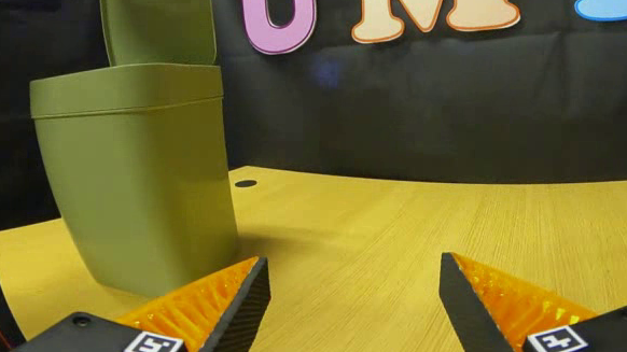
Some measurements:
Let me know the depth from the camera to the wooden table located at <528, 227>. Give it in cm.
roughly 45.3 cm
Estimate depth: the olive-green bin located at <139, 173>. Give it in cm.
roughly 30.5 cm
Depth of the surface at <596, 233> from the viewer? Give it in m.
roughly 0.370 m
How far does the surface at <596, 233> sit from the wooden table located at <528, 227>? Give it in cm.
roughly 11.4 cm
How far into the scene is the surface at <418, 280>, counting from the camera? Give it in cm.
roughly 39.2 cm
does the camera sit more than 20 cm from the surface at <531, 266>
yes
